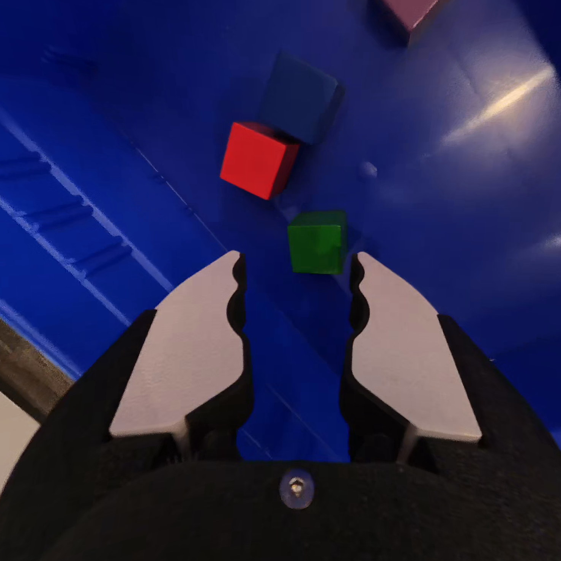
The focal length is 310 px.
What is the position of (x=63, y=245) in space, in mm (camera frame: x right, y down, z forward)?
(-84, -14, 126)

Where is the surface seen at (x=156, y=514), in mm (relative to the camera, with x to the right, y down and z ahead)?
(-18, 35, 48)

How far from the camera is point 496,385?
2.69 inches

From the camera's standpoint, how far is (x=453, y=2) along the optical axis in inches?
4.28

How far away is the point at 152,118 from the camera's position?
0.17 metres

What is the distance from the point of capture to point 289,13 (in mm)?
126

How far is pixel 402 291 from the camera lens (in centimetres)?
10.0

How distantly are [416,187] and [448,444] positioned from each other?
11.8 cm

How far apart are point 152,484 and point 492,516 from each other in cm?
5.3

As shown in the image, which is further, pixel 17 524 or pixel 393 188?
pixel 393 188

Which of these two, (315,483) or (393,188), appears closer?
(315,483)

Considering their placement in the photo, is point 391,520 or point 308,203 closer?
point 391,520

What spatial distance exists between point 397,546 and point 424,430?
23 mm

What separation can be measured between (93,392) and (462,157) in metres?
0.16

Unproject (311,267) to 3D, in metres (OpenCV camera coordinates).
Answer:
(0.016, -0.007, 0.151)

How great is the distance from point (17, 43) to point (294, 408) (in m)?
0.21

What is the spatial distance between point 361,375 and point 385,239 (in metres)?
0.10

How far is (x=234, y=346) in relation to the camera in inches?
3.22

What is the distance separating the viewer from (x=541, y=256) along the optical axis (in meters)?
0.14

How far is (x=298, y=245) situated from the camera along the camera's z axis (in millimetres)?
148

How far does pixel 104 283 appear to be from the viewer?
13.1 centimetres
